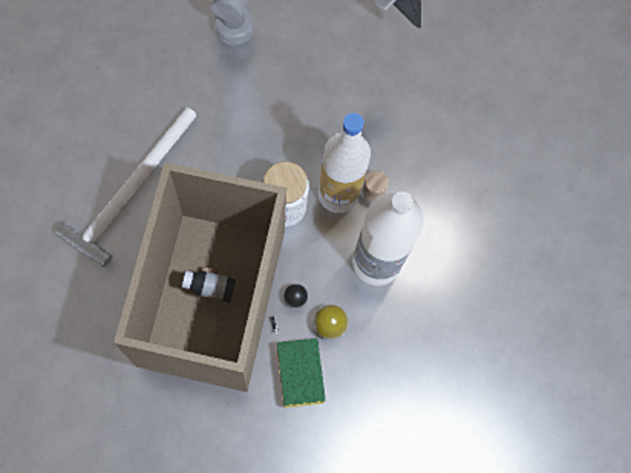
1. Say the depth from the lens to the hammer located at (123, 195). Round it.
About 1.5 m
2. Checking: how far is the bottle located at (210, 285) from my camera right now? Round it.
About 1.5 m
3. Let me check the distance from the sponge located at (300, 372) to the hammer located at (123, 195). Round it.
About 0.5 m
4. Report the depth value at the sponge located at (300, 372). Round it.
About 1.4 m
